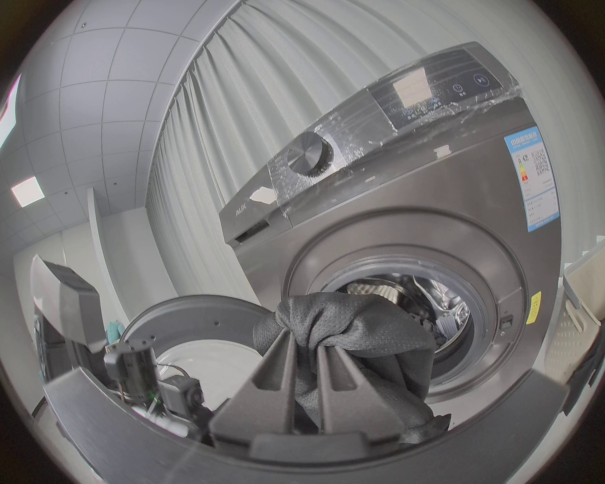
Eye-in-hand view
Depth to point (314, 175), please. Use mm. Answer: 212
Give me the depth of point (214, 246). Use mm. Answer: 1428
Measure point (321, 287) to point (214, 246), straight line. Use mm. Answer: 1440
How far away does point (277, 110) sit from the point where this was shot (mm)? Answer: 813
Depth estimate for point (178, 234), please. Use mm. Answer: 1968
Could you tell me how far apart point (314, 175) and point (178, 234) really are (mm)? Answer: 2493
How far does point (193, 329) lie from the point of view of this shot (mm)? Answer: 244
